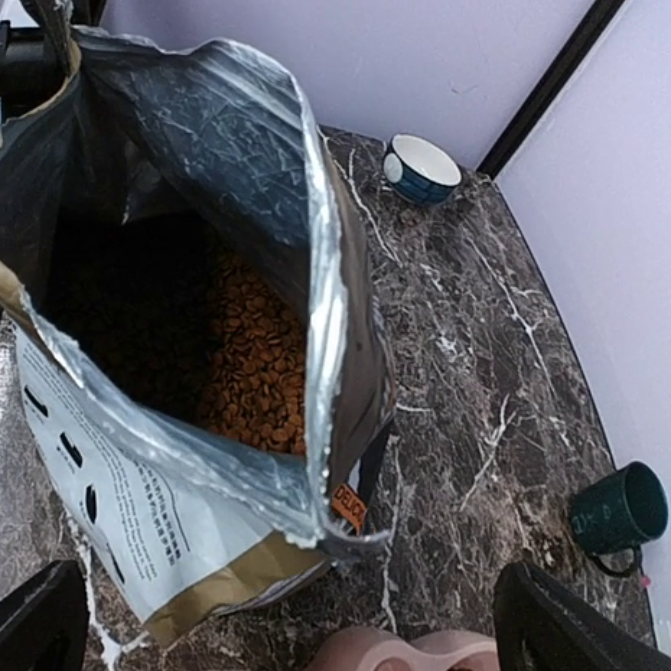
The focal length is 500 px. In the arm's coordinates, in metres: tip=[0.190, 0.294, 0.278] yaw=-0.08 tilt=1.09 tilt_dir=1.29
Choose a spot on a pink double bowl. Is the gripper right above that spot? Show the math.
Pink double bowl: at (362, 657)
Spot straight below the gripper: (230, 610)
Error right in the picture ≈ 0.131 m
Error up in the picture ≈ -0.022 m
Picture right, in the arm's axes = (cos(yaw), sin(yaw)) = (cos(-0.08), sin(-0.08)) = (0.997, -0.080)
Picture up, in the arm's axes = (-sin(yaw), cos(yaw)) = (0.080, 0.997)
Move = error right · picture right + error up · picture up = 0.131 · (0.997, -0.080) + (-0.022) · (0.080, 0.997) = (0.129, -0.032) m
New position = tip + move = (0.190, 0.294) + (0.129, -0.032) = (0.319, 0.262) m
Distance to move = √(0.129² + (-0.032)²) = 0.133 m
Lined up (within 0.02 m)? 0.133 ≥ 0.02, so no
